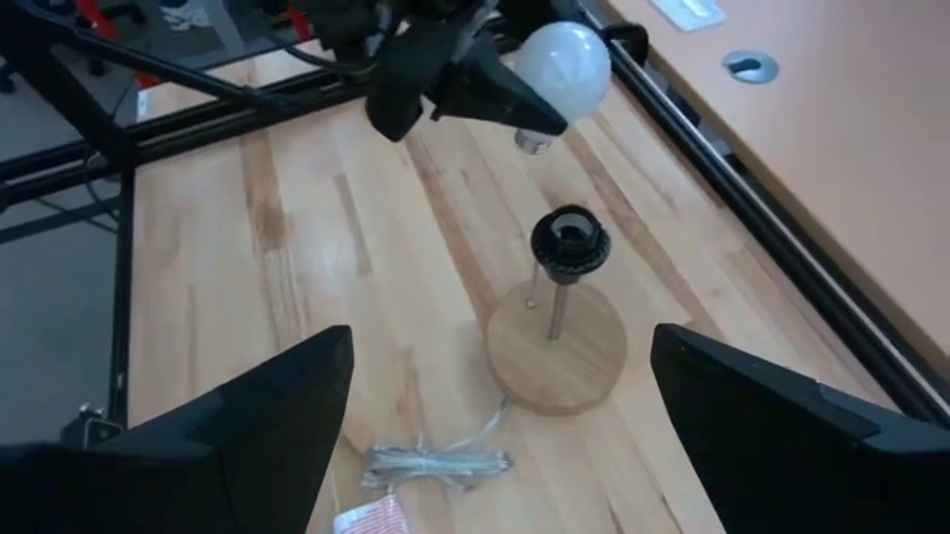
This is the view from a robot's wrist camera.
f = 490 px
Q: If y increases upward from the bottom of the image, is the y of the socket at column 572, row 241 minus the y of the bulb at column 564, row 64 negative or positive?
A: negative
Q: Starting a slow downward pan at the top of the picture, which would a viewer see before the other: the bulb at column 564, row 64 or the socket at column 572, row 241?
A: the bulb
